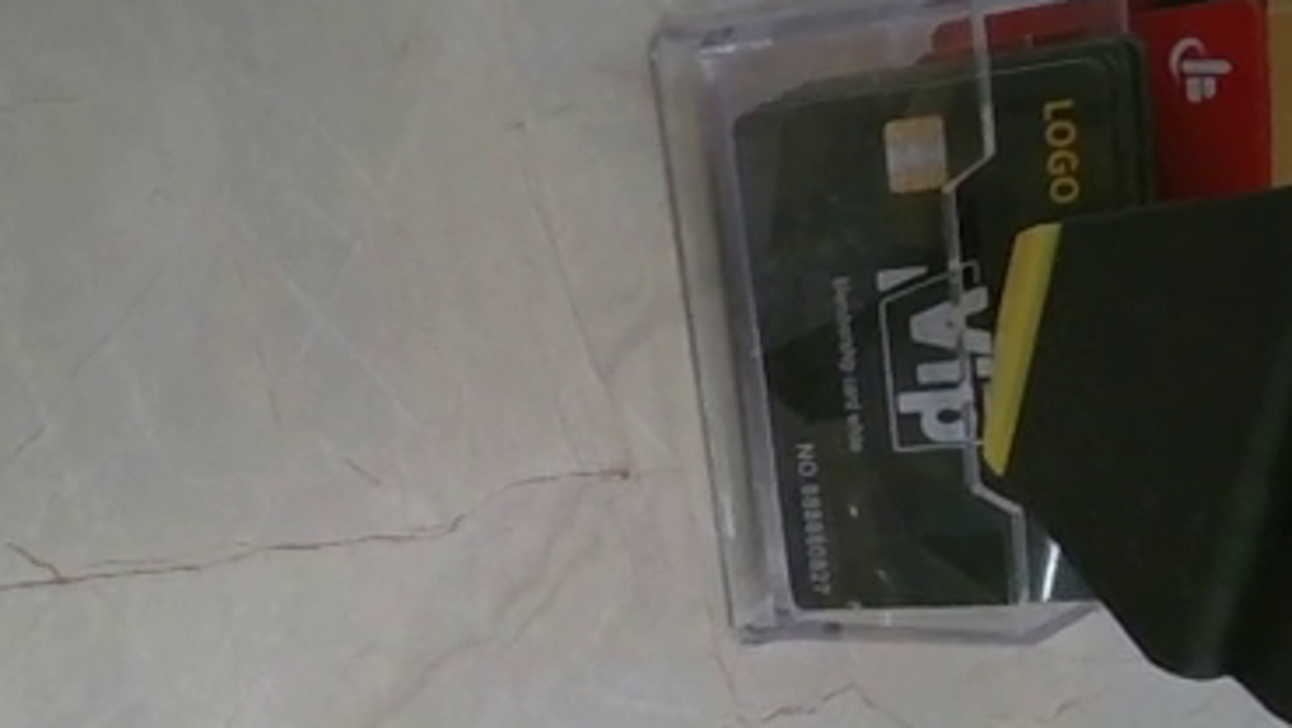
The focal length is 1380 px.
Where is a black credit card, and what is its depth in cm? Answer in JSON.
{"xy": [873, 323], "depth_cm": 21.8}
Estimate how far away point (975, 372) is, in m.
0.21
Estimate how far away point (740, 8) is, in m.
0.23
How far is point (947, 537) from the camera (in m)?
0.22
